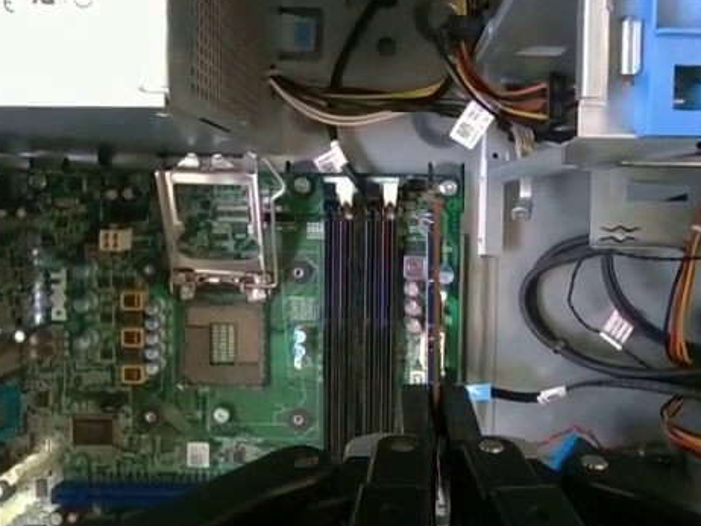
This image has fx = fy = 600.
the spot at (53, 52) depth value: 15.7 centimeters
camera proximity the spot at (131, 323) vs the spot at (533, 519): The spot at (533, 519)
the processor socket at (225, 325) camera depth: 30.8 centimeters
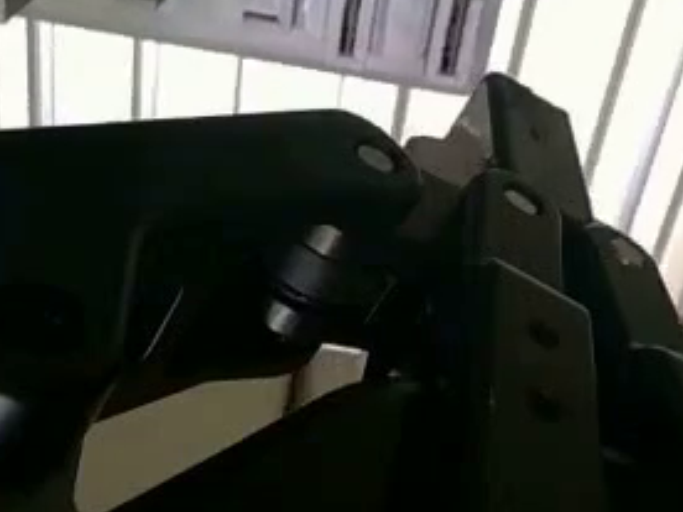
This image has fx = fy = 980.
the spot at (120, 13) depth value: 36.1 centimeters
camera proximity the spot at (637, 58) vs the spot at (560, 498): The spot at (560, 498)
the spot at (70, 119) camera depth: 39.9 centimeters
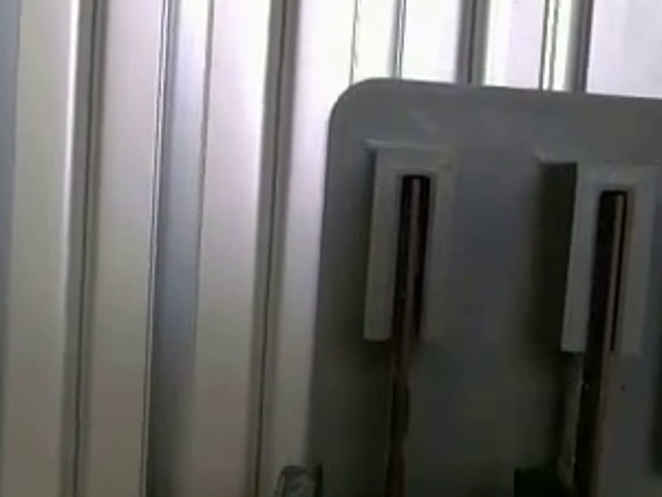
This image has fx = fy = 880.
the grey holder plate at (532, 188) depth value: 17.5 centimeters
the spot at (420, 204) camera depth: 17.1 centimeters
